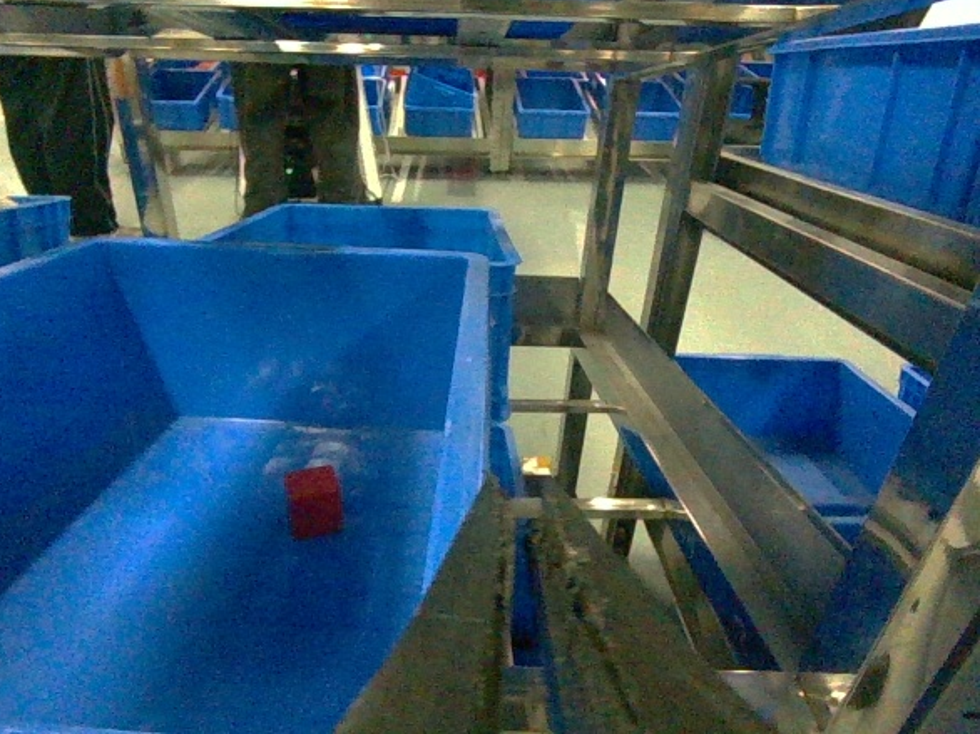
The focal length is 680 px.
| the block seen at x=313, y=502 offset above or below gripper aim (wrist camera) | down by 25.9 centimeters |
| lateral correction for the bin seen at x=465, y=385 | left by 1.0 centimeters |
| the block seen at x=313, y=502 side relative to gripper (left/right) | left |
| TCP advance needed to reach the bin seen at x=465, y=385 | 18.4 centimeters |
| the block seen at x=313, y=502 depth value | 47.1 centimeters |
